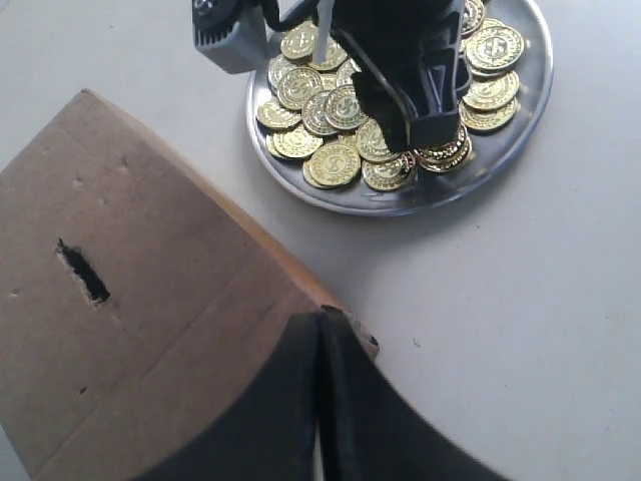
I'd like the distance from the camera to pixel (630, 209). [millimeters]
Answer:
270 mm
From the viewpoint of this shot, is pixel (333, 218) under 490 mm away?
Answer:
Yes
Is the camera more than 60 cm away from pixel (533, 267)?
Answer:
No
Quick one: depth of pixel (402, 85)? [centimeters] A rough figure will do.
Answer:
22 cm
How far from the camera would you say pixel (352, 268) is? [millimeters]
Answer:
306 mm
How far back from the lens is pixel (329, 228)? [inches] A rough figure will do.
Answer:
13 in
